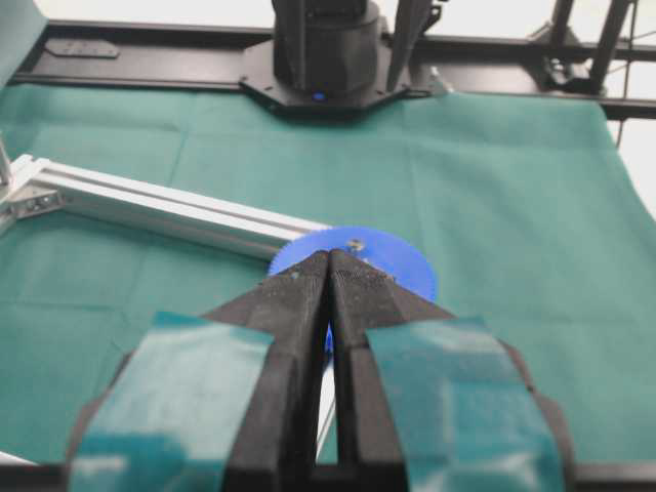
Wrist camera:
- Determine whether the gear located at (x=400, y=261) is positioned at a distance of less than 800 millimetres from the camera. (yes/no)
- yes
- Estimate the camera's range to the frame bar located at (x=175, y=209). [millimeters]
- 515 millimetres
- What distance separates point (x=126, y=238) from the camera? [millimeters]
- 525 millimetres
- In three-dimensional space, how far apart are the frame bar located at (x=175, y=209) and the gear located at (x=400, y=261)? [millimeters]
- 223 millimetres
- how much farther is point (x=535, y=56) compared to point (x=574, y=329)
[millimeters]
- 337 millimetres
